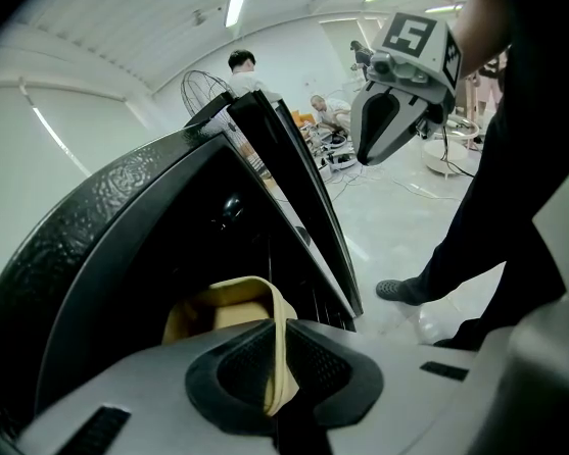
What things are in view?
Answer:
Grippers, a yellowish container, a black open appliance, people, a fan
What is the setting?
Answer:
It is a bright white indoor workspace with a shiny, pale floor.
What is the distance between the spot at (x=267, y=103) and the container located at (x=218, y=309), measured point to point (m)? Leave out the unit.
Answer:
0.25
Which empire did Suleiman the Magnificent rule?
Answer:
The Ottoman Empire
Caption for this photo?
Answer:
Gripper holding a yellowish container by an open black appliance
